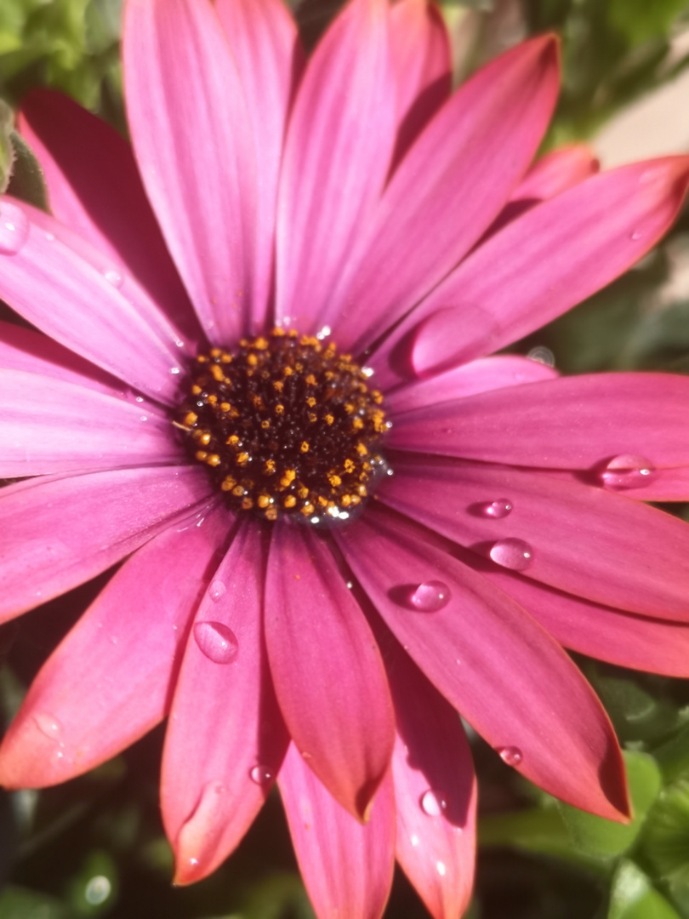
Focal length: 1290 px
Give me the range from the camera to the flower disc florets seen at (285, 426). Report lengths in centimeters. Depth: 9.5 centimeters.
What depth does the camera see the water droplet seen at (628, 472) at? Report lengths in centimeters. About 8.0 centimeters from the camera.
From this vantage point, how far off is the spot at pixel (423, 571)? Report lengths in centimeters. It's about 8.2 centimeters away.
Work out how far the flower disc florets seen at (285, 426) is from the water droplet seen at (628, 472). Report lengths in centimeters. Looks like 2.7 centimeters.
How much distance separates the camera from the pink petal seen at (221, 719)? Report lengths in centimeters. It's about 7.2 centimeters away.
How far apart are the spot at pixel (327, 313) and the pink petal seen at (221, 719) in real space, point to point? Report lengths in centimeters. Just about 3.5 centimeters.
